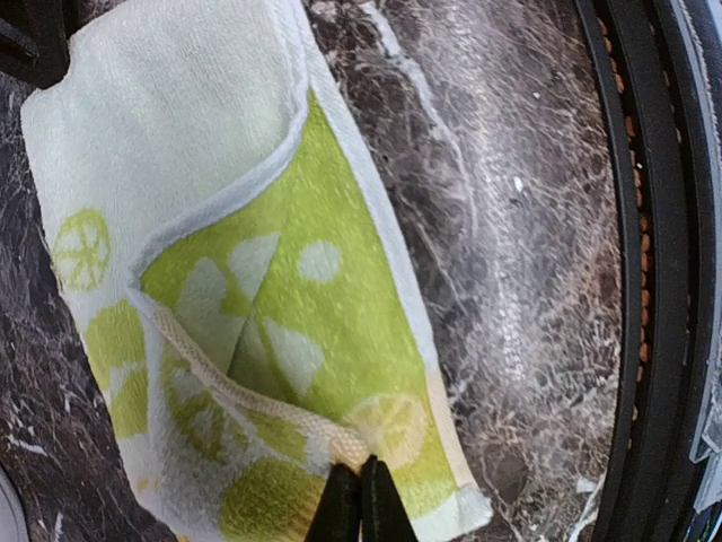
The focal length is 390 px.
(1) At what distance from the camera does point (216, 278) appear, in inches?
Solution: Depth: 4.7 in.
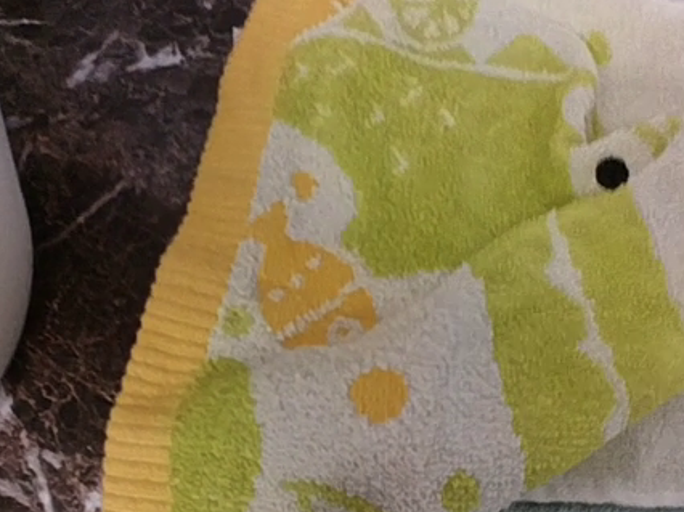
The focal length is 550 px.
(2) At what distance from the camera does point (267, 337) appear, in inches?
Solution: Depth: 5.2 in.
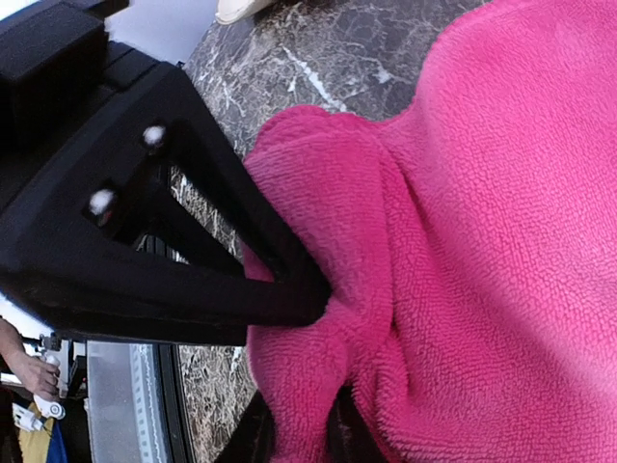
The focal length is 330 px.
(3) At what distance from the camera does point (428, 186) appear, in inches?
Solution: Depth: 3.5 in.
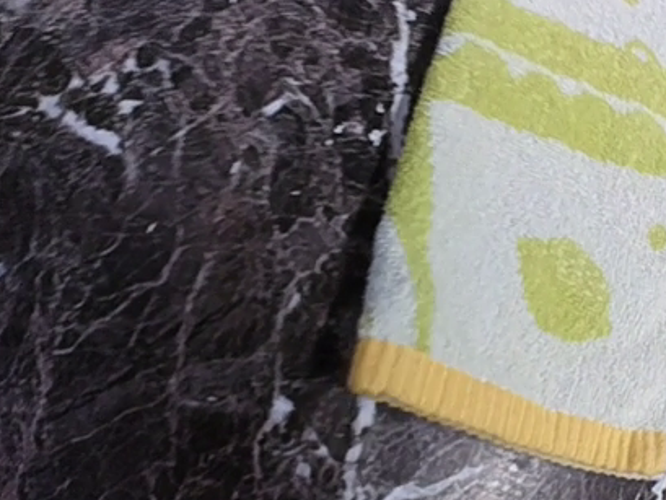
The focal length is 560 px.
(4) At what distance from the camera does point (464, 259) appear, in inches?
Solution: Depth: 6.1 in.
